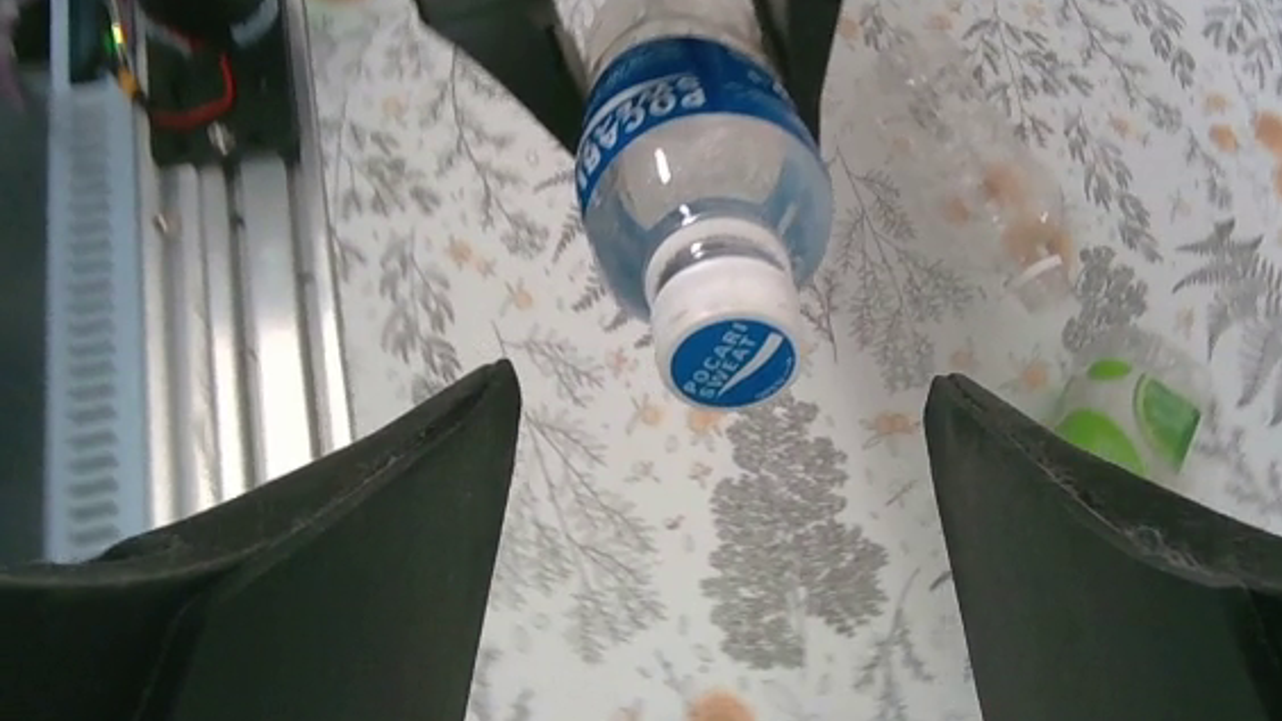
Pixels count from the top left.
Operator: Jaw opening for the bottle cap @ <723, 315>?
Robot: 28 mm
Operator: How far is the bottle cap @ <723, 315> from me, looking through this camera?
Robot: 168 mm
